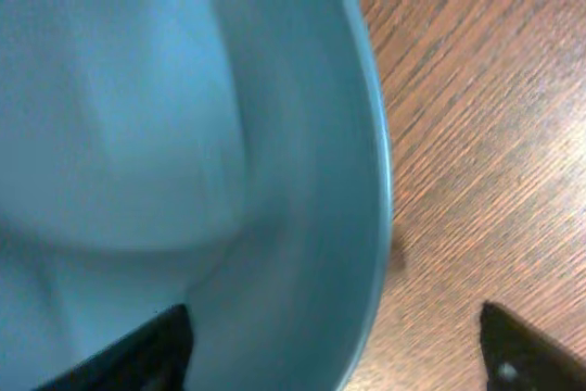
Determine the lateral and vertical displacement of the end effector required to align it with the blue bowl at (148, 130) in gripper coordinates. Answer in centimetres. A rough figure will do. 6 centimetres left / 4 centimetres up.
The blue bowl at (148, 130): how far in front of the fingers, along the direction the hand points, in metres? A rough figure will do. 0.04 metres.
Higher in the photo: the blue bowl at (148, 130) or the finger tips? The blue bowl at (148, 130).
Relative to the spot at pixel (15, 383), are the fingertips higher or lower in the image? Higher.
